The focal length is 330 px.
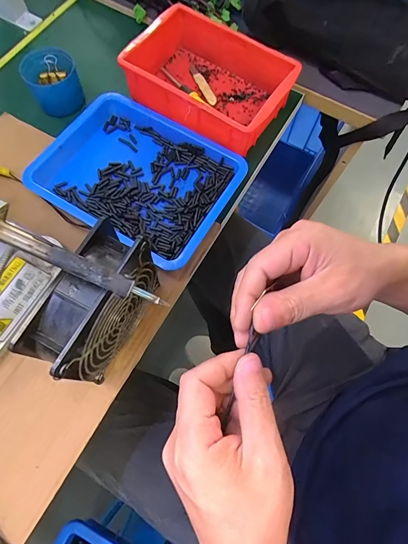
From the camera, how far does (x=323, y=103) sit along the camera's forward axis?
480 millimetres

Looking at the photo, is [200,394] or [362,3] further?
[362,3]

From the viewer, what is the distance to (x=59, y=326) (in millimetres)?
238

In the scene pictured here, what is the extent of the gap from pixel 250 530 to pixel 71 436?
0.20 meters

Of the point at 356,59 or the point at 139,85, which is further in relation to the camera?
the point at 356,59

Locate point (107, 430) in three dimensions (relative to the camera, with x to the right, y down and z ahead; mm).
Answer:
(-126, 207, 432)

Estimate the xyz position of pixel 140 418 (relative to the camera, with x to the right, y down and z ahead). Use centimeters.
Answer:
(-8.6, 19.9, 44.9)

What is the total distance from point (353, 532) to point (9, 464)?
0.31 meters

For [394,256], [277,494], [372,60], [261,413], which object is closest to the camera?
[277,494]

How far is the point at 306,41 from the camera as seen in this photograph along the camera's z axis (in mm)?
479

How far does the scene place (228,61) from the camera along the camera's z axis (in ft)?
1.57

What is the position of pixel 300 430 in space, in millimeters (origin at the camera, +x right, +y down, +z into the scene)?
(128, 212, 440)

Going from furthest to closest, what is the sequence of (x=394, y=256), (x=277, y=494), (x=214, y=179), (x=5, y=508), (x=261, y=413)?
1. (x=214, y=179)
2. (x=5, y=508)
3. (x=394, y=256)
4. (x=261, y=413)
5. (x=277, y=494)

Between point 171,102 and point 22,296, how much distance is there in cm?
28.5

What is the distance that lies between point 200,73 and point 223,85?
4.1cm

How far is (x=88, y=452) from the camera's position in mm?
422

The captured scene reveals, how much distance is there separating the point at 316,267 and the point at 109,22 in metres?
0.53

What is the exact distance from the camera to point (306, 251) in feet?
0.77

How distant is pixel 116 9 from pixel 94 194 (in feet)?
1.17

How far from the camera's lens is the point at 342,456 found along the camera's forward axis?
356 mm

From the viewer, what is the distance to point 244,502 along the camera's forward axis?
0.19m

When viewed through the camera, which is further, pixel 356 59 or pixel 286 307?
pixel 356 59

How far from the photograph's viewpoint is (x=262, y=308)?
0.741 feet
